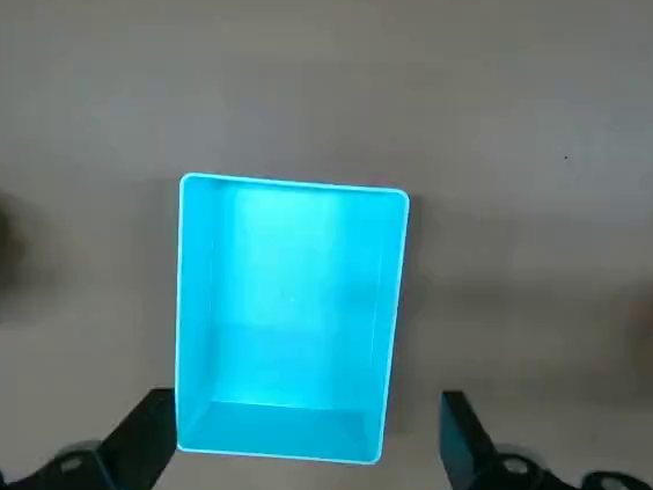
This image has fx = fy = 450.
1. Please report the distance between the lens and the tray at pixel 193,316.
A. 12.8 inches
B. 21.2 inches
B
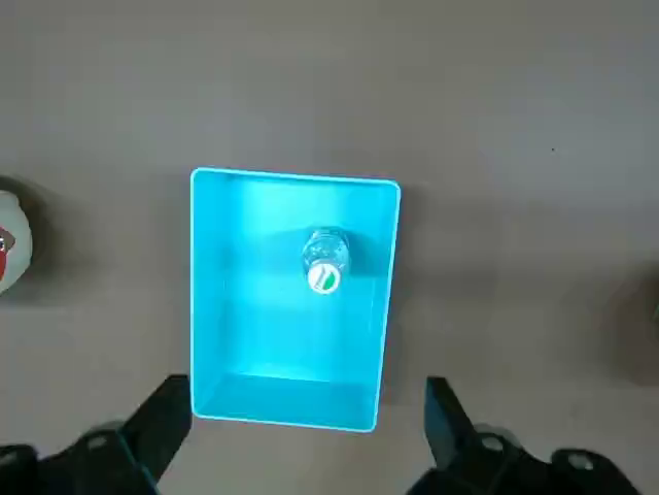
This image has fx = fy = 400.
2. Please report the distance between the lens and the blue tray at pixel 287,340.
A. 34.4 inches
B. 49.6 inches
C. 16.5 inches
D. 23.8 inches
D
